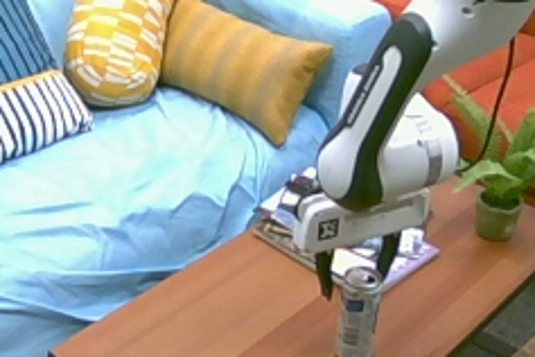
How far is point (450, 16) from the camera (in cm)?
88.5
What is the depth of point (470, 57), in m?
0.910
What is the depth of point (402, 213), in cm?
124.1
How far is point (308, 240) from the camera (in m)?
1.197
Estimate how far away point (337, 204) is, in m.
1.045
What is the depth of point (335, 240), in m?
1.217
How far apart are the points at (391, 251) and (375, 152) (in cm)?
32.5
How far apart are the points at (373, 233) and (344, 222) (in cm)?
5.6
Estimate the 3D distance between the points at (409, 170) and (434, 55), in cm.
16.9
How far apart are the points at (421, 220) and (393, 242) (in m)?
0.050
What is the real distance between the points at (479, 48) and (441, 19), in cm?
5.0
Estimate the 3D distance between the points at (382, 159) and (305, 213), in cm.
20.3
